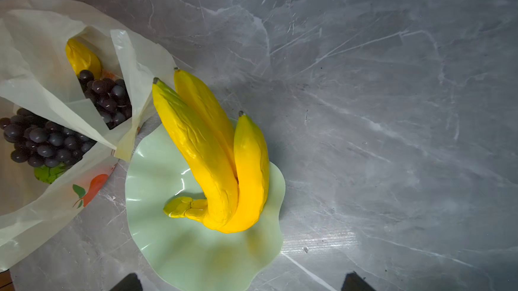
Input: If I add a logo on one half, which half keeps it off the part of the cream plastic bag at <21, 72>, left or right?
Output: right
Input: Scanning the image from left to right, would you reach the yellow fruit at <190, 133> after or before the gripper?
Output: before
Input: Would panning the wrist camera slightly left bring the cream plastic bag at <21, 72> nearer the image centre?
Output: yes
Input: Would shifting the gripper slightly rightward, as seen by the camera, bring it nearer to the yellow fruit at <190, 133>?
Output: no
